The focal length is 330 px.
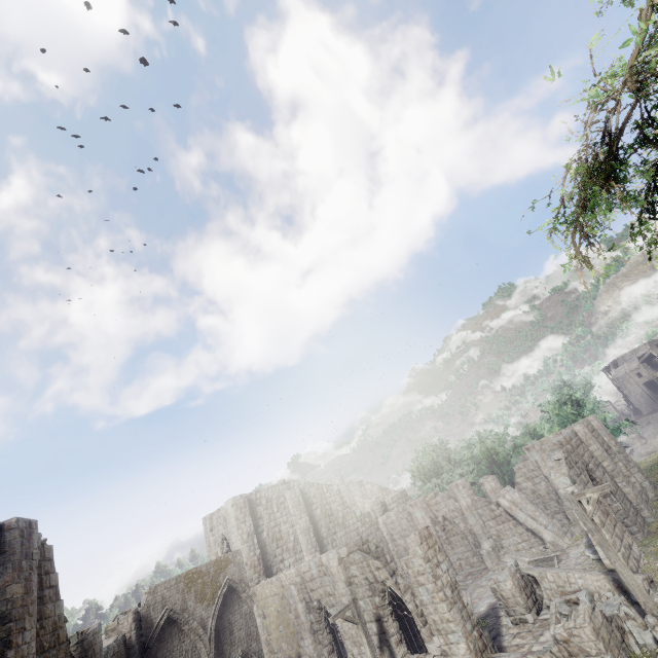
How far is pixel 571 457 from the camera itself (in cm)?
1842

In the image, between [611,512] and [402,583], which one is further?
[611,512]

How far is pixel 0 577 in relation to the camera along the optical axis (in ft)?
34.4

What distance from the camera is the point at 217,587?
2142cm

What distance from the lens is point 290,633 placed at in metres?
19.8

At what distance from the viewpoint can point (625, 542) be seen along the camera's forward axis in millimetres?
15625

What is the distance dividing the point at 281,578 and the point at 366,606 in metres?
7.25

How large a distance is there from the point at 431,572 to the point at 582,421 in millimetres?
18501

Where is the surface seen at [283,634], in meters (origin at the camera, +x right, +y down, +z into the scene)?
(-2.82, 18.88, 20.31)

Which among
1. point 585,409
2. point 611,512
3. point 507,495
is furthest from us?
point 585,409

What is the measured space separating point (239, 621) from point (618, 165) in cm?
2873

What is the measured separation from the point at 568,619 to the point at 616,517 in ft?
35.1

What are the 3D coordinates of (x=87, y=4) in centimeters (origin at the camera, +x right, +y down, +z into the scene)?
(-4090, -5503, 5581)

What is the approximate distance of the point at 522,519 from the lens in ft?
77.1

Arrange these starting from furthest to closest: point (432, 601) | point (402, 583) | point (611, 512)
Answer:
point (611, 512), point (402, 583), point (432, 601)

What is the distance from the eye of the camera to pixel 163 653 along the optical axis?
18109 mm

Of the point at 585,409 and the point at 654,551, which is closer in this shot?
the point at 654,551

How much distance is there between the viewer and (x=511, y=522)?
24.5 m

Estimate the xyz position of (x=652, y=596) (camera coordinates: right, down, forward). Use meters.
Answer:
(12.43, 10.30, 12.65)

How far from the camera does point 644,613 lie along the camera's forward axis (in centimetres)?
1170

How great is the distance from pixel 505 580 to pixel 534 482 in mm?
14794

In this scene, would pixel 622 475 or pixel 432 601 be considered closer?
pixel 432 601

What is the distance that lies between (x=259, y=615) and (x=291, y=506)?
7.34 metres
